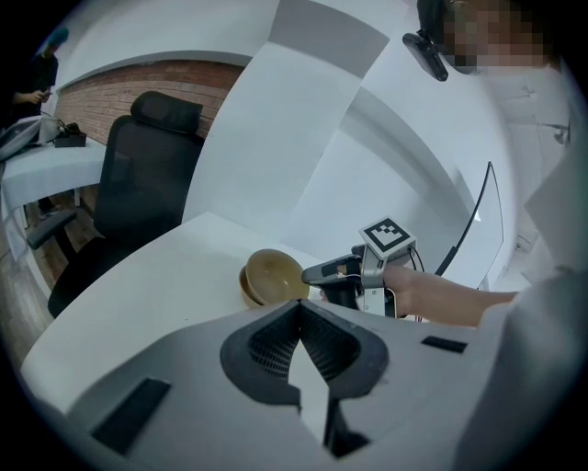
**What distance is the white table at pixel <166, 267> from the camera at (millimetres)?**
~197 millimetres

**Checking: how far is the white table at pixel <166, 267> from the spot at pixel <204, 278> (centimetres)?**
~7.4 centimetres

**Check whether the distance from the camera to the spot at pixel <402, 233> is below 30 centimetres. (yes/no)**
Yes

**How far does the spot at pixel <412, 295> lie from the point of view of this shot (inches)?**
~5.7 inches

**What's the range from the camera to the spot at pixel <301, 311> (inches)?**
~3.8 inches

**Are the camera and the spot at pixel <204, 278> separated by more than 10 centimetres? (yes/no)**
Yes

